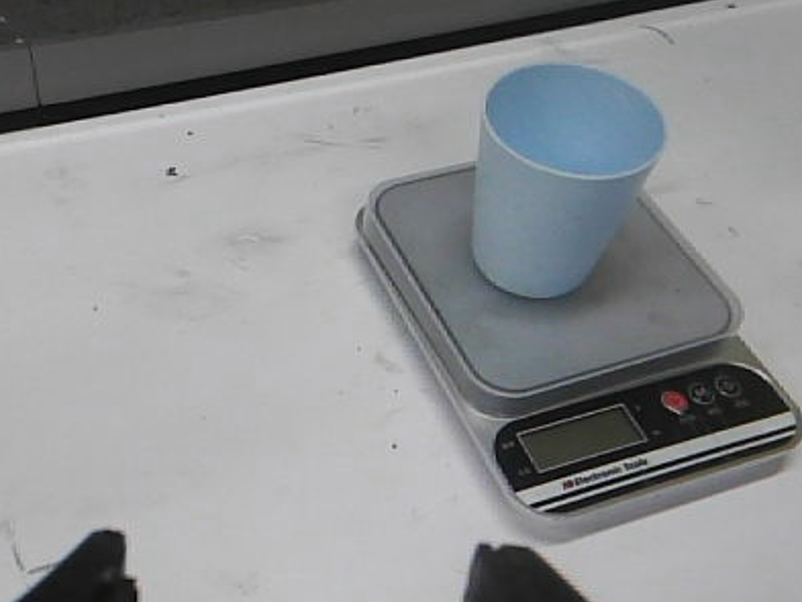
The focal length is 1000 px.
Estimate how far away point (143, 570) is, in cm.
40.6
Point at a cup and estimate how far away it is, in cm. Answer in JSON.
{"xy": [572, 137], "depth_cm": 44.5}
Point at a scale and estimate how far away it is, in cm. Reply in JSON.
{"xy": [613, 400], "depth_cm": 44.6}
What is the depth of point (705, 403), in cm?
45.0
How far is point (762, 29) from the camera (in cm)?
69.2
